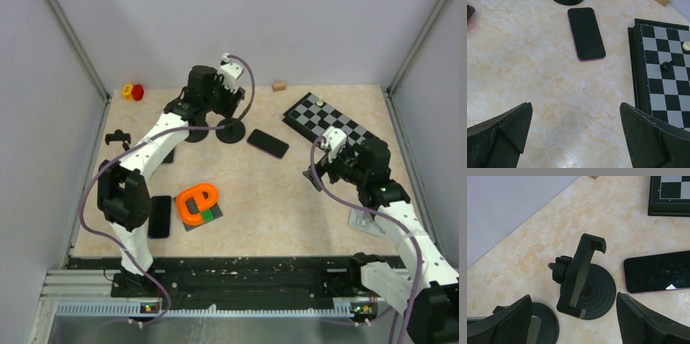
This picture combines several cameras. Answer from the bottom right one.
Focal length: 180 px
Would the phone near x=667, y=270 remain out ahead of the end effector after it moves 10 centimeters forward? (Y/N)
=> Y
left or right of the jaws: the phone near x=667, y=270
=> Right, as far as I can tell.
